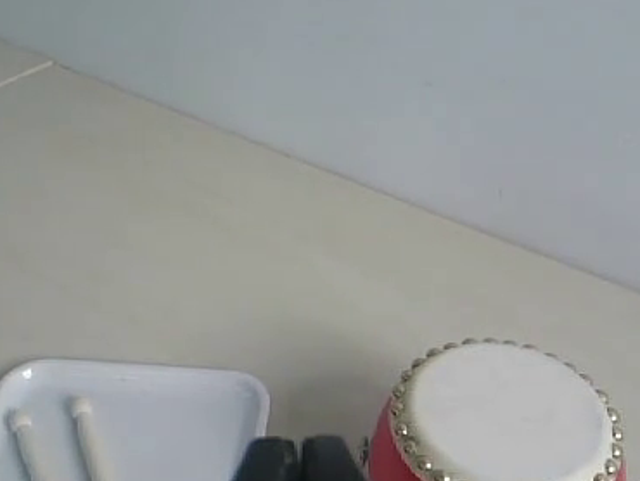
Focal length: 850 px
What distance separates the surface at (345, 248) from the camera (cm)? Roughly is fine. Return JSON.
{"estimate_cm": 75}

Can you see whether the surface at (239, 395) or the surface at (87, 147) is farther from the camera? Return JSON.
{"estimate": "surface at (87, 147)"}

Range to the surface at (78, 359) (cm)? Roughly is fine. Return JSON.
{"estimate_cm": 64}

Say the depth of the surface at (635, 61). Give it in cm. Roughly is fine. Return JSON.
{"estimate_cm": 61}

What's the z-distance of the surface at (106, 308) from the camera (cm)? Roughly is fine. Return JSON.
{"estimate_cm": 68}

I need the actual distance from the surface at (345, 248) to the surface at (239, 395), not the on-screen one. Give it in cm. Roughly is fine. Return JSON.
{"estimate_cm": 20}

